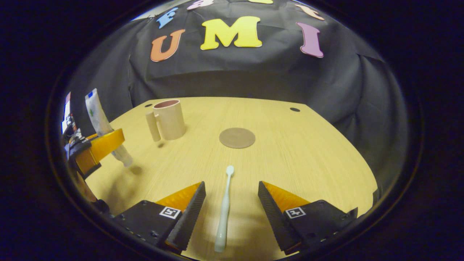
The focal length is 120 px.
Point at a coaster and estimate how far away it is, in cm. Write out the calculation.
Pixel: (237, 137)
Endpoints: (219, 138), (255, 138)
Size in pixels = 255 - 219 = 36 px
Real size ~ 9.6 cm
Distance from the camera = focal length * real size / size in pixels = 120 * 9.6 / 36 = 32.0 cm
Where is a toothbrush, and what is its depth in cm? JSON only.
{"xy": [224, 210], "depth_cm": 13.4}
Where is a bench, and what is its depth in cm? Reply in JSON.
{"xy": [308, 152], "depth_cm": 24.5}
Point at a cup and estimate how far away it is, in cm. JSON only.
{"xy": [169, 119], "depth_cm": 26.4}
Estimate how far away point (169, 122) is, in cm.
26.8
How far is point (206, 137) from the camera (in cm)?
30.9
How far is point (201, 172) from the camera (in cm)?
20.5
